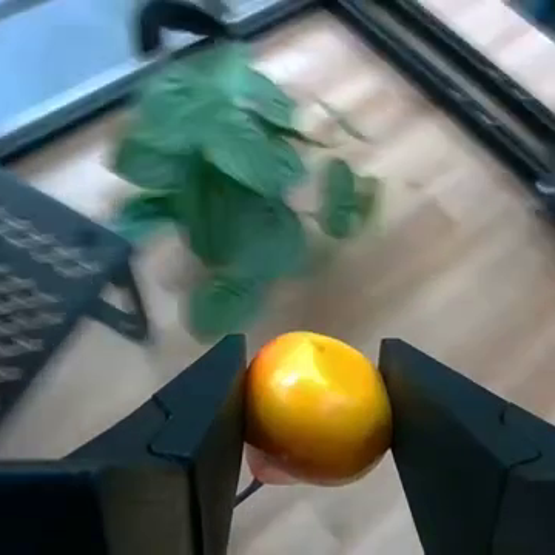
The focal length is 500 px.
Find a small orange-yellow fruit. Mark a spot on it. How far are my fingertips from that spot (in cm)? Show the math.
Where the fingertips would meet: pixel (313, 369), depth ≈ 11.0 cm
Small orange-yellow fruit: pixel (319, 409), depth ≈ 8.6 cm
Forward = object depth − fingertip depth = 8.6 − 11.0 = -2.4 cm
Right of the fingertips ≈ -0.1 cm
Down from the fingertips ≈ 0.3 cm
Distance = √(forward² + right² + down²) = √((-2.4)² + (-0.1)² + 0.3²) = 2.4 cm
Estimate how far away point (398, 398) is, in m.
0.091
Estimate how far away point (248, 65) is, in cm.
32.3
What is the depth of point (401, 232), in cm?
43.8
